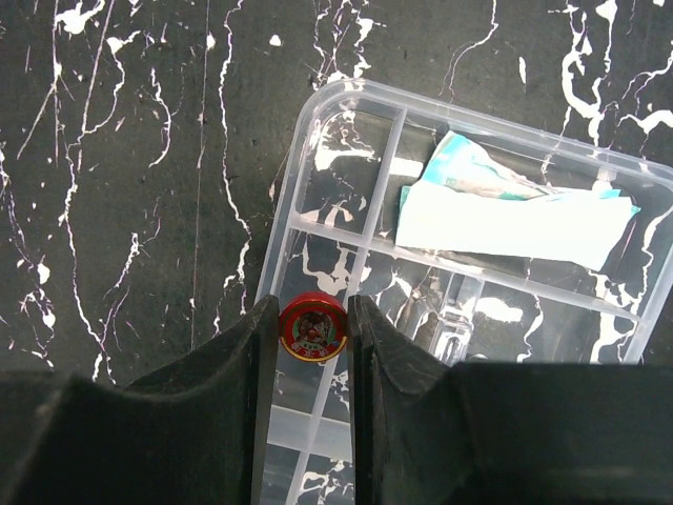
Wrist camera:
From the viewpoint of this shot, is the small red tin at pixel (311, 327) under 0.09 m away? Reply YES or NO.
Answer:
NO
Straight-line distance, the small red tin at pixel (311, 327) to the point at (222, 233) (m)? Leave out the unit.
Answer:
0.066
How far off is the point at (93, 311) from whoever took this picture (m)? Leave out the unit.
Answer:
0.190
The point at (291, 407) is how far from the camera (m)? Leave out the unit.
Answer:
0.198
